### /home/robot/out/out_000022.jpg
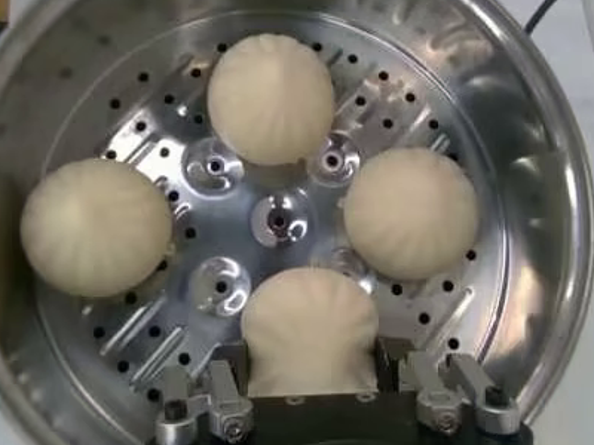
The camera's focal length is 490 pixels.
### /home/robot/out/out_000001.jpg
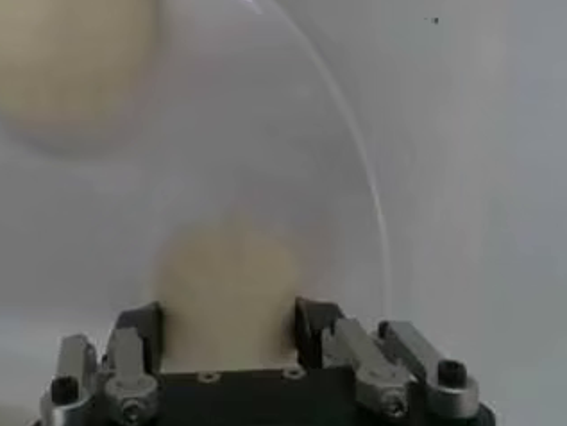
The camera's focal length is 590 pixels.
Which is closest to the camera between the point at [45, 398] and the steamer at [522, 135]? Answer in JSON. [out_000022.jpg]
{"estimate": "point at [45, 398]"}
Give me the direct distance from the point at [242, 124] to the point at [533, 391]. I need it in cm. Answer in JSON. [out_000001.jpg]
{"estimate_cm": 20.8}
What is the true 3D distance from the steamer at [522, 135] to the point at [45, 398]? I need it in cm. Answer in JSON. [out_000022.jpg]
{"estimate_cm": 27.0}
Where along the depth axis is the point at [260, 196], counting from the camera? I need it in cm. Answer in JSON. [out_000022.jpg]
{"estimate_cm": 29.1}
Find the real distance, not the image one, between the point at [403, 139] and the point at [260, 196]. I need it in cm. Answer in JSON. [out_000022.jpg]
{"estimate_cm": 9.6}
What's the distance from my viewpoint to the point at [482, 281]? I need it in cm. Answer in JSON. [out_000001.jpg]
{"estimate_cm": 31.2}
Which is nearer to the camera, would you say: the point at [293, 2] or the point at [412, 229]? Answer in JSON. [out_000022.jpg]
{"estimate": "point at [412, 229]"}
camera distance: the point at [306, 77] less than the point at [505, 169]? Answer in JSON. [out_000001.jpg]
{"estimate": true}
